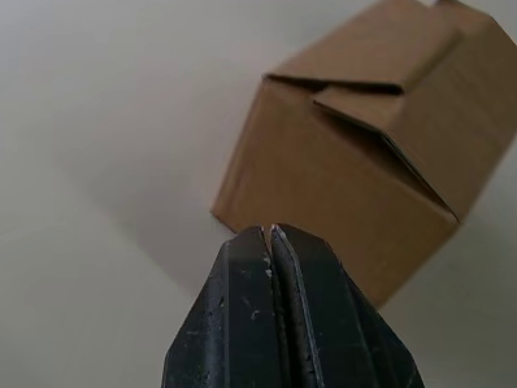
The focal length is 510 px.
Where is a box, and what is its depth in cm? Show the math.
Position in the image: (377, 134)
Opposite edges: (272, 70), (479, 193)
Span in pixels = sqrt((479 - 272)^2 + (193 - 70)^2) = 241 px
Actual span ≈ 7.1 cm
Depth = focal length * actual span / span in pixels = 510 * 7.1 / 241 = 15.0 cm
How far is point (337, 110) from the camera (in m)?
0.146
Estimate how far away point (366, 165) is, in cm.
14.3
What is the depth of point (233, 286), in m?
0.071
